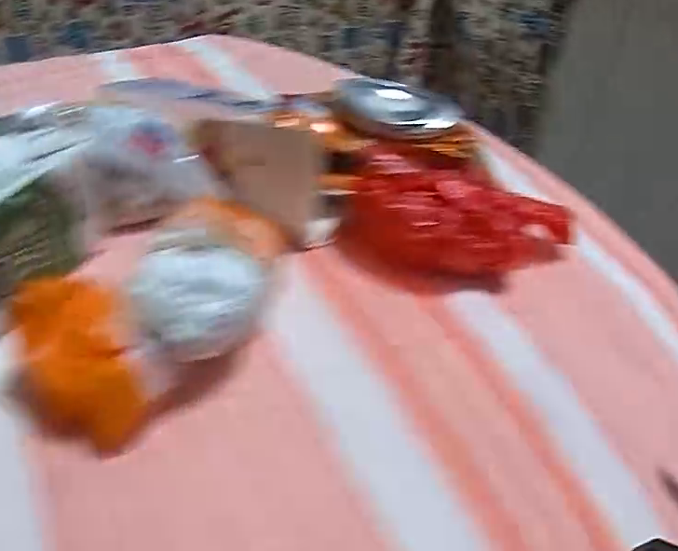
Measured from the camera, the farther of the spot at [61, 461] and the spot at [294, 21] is the spot at [294, 21].
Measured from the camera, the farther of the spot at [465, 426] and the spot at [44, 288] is the spot at [465, 426].
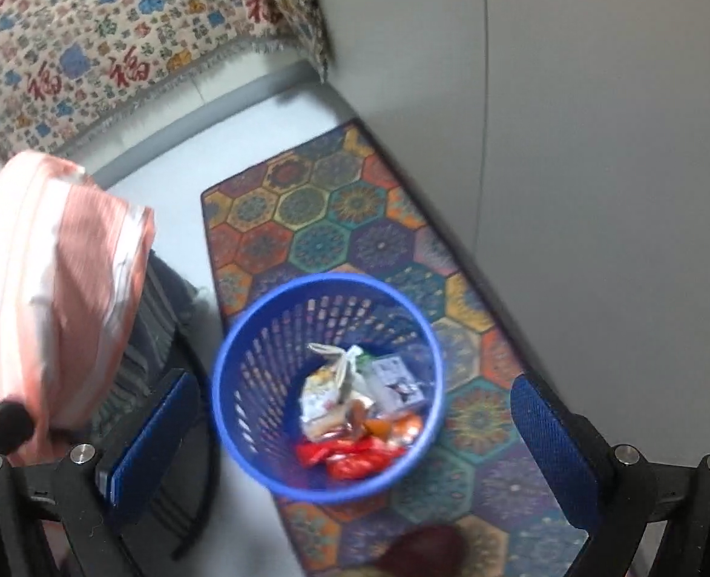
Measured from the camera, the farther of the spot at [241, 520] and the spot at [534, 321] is the spot at [241, 520].
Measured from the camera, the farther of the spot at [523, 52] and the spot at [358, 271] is the spot at [358, 271].
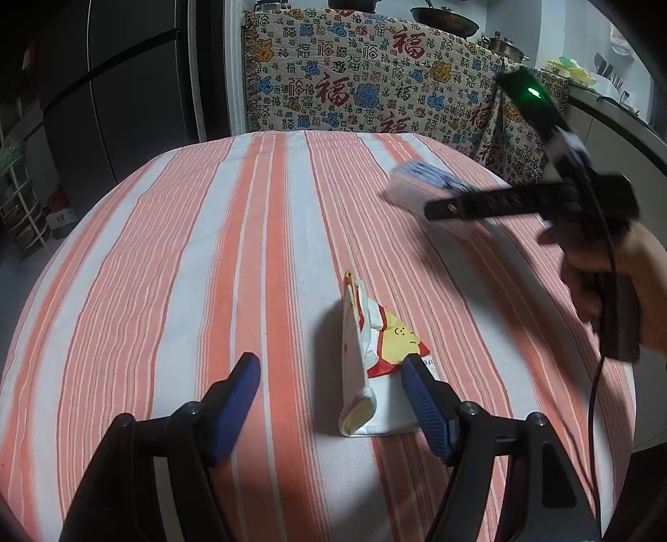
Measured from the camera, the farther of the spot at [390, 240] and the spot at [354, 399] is the spot at [390, 240].
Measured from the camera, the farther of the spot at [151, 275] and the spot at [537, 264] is the spot at [537, 264].
